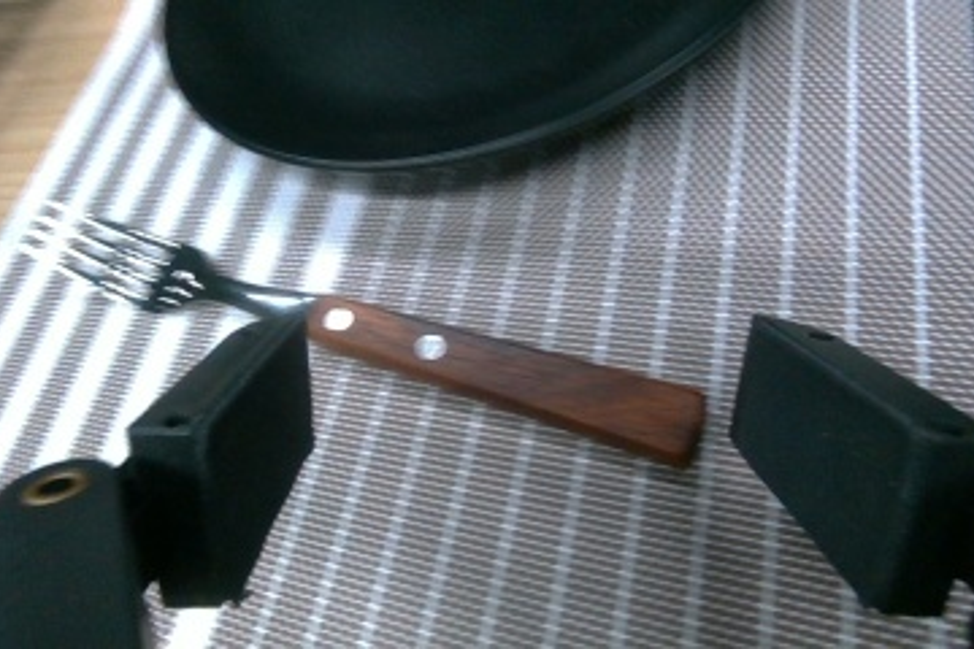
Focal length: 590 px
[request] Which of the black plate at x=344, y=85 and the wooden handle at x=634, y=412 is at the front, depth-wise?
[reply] wooden handle
